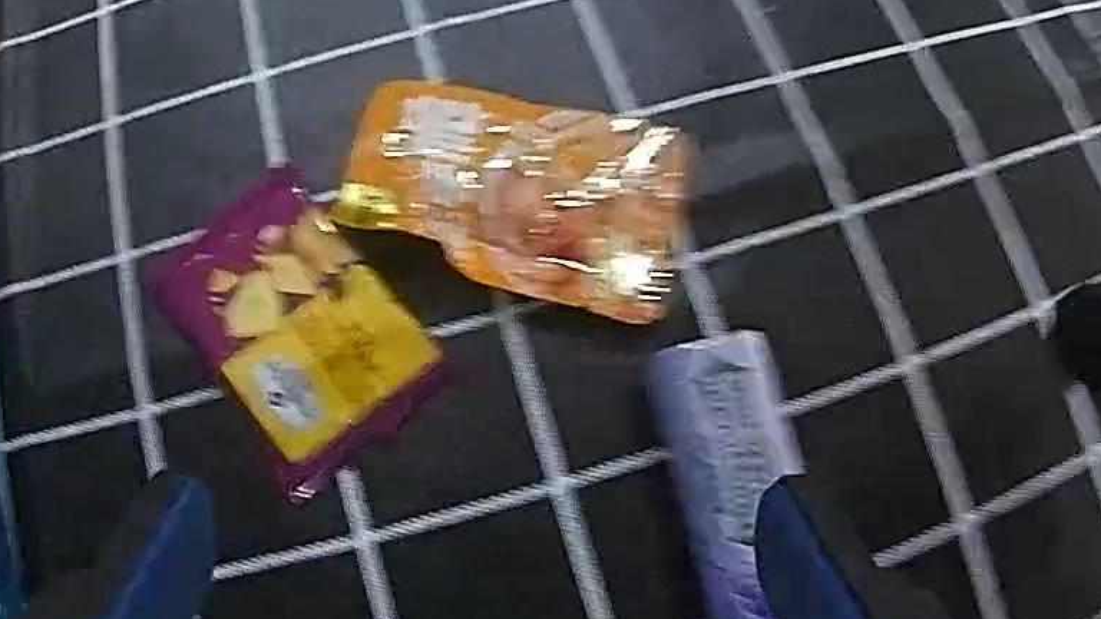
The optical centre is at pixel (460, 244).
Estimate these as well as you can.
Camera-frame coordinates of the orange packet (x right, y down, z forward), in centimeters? (1.7, -1.2, 23.7)
